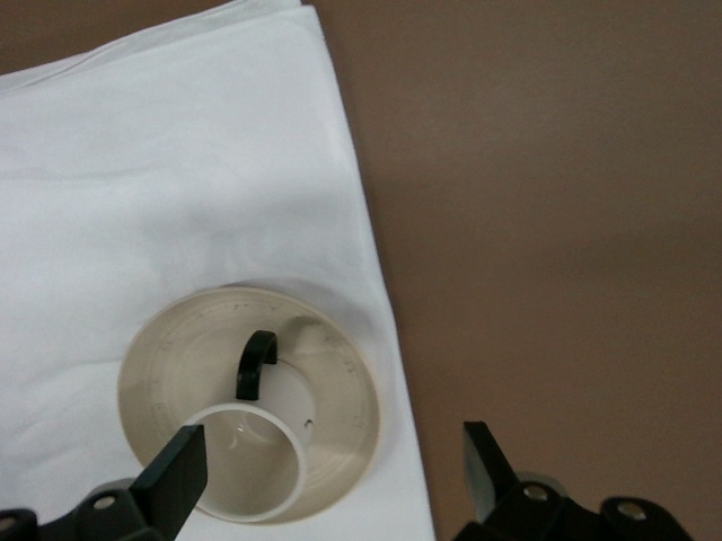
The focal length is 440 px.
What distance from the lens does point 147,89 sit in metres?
0.335

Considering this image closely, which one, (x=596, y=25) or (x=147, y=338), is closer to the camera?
(x=596, y=25)

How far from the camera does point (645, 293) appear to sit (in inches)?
14.14

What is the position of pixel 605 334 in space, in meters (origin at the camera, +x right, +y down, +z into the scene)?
(0.206, 0.053, 0.370)

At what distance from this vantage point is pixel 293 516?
394mm

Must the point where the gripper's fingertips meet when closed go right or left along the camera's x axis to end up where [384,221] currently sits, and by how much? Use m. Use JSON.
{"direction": "right", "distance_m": 0.027}

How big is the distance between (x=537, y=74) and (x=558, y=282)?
0.164 meters

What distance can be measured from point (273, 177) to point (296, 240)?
2.10 inches

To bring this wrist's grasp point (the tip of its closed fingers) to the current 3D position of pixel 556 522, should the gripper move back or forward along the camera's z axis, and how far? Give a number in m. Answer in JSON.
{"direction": "back", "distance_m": 0.069}

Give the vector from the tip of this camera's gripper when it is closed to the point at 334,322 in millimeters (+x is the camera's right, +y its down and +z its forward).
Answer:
(-12, -19, 184)

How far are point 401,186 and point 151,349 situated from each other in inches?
10.02

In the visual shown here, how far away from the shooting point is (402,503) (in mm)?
416

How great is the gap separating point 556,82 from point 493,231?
4.71 inches

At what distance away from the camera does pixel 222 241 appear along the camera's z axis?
0.361 meters

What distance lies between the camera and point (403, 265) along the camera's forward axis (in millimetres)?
365

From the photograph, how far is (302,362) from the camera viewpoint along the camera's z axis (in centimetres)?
38.1

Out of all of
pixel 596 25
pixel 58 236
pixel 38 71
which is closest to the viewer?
pixel 596 25

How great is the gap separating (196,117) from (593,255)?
1.100 feet

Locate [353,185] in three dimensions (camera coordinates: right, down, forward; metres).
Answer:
(-0.008, -0.069, 0.345)

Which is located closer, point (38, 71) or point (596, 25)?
point (596, 25)

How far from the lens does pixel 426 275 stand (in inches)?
14.40

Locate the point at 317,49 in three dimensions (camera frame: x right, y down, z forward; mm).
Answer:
(-34, -166, 323)

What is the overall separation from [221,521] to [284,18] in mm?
458

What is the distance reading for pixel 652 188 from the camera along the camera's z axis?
0.339m

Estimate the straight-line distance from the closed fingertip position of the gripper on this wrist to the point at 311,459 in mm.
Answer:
266

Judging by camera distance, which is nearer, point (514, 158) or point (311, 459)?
point (514, 158)

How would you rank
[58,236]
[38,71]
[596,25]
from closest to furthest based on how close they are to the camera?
[596,25] → [38,71] → [58,236]
